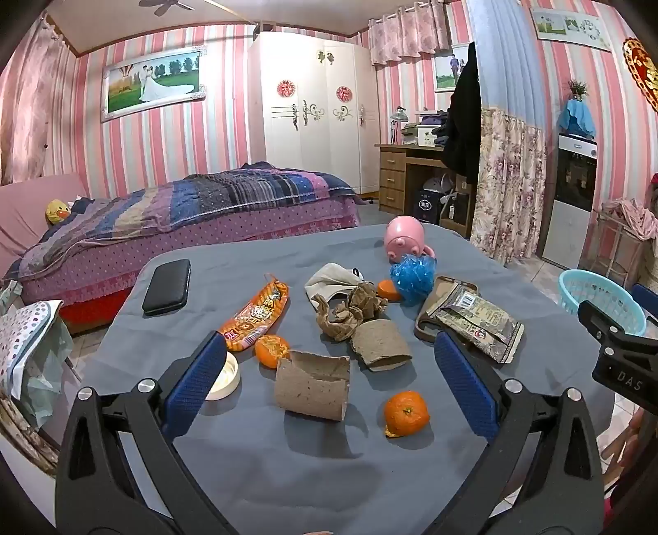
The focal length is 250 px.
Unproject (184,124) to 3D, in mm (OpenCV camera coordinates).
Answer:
(-1688, -1601, 2293)

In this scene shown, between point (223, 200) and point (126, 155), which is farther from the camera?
point (126, 155)

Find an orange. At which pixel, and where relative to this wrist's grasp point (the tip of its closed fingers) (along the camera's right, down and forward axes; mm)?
(406, 414), offset (63, 87, 41)

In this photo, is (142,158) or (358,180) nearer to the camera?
(142,158)

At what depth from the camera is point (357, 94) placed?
2.677 m

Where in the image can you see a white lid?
(224, 377)

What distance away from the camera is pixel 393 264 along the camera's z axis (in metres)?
0.449

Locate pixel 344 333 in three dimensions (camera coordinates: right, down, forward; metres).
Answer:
(0.017, 0.078, 0.270)

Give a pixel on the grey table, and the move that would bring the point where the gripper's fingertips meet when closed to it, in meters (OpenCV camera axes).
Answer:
(288,473), offset (-0.031, 0.129, 0.014)

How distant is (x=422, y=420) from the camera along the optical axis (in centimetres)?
16.5

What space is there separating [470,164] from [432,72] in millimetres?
1525

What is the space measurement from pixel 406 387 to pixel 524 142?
1572 mm

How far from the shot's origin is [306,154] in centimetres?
264.5

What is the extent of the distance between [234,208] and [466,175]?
159.7cm

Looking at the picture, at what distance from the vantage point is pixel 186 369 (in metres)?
0.075

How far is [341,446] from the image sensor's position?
0.168m

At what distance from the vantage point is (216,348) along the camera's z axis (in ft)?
0.317

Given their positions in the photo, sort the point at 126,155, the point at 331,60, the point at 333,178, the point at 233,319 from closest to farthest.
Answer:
the point at 233,319
the point at 333,178
the point at 126,155
the point at 331,60

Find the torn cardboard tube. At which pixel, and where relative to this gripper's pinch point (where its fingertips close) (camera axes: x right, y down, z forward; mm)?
(313, 385), offset (-11, 59, 47)

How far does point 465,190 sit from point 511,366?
1.971 meters

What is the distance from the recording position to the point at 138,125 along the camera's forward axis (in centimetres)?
197.5
